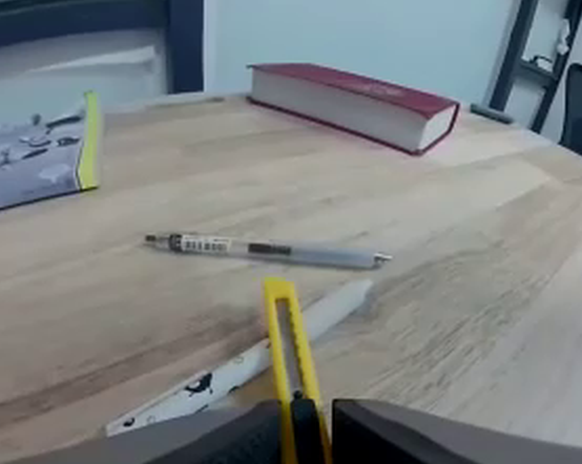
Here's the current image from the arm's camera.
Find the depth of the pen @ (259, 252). About 18 cm.
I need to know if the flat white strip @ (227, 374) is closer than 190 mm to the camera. Yes.
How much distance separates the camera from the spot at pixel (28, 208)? About 20 cm.
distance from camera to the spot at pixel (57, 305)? About 14 cm.
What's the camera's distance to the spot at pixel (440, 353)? About 14 cm.
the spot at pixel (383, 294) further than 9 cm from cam Yes.
